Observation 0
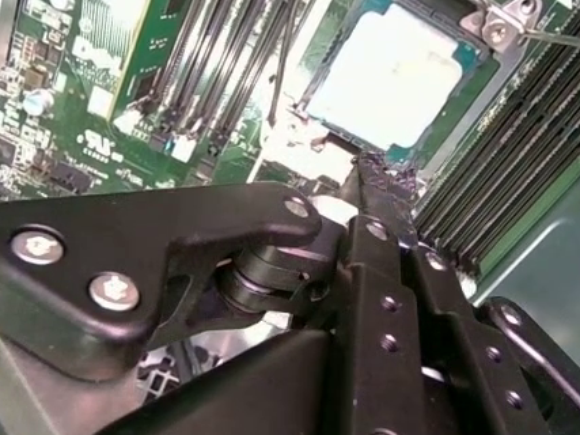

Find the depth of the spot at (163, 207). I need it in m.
0.094
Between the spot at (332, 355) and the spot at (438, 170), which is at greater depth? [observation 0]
spot at (438, 170)
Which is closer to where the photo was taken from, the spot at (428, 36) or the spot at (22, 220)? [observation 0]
spot at (22, 220)
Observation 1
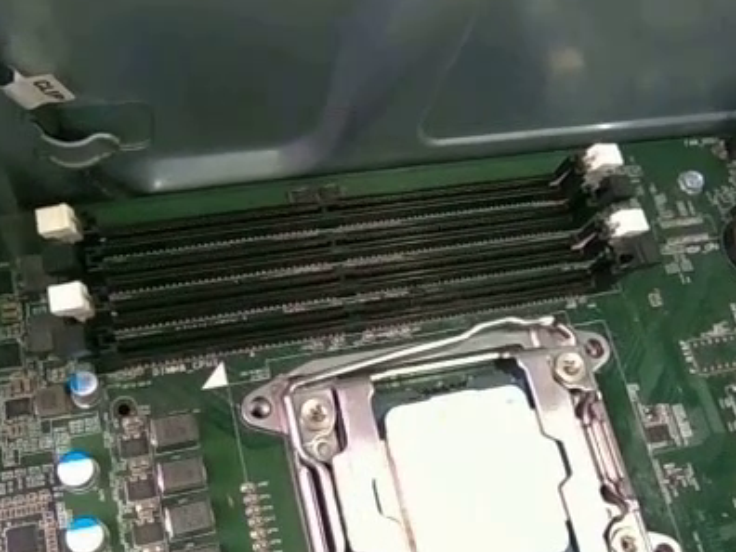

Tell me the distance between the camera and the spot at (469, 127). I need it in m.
0.213
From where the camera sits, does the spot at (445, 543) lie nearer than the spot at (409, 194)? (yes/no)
Yes
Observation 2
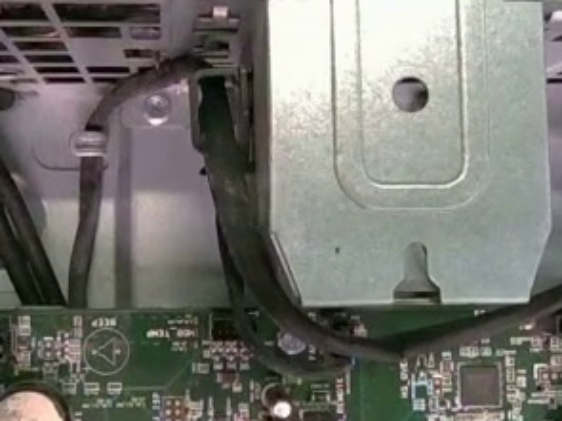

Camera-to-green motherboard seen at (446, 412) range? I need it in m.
0.216
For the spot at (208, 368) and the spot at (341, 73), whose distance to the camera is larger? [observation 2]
spot at (208, 368)
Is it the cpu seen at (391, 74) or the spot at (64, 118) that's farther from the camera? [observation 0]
spot at (64, 118)
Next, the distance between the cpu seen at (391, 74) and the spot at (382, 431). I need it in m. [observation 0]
0.157
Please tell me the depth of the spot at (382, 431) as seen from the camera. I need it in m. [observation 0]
0.064
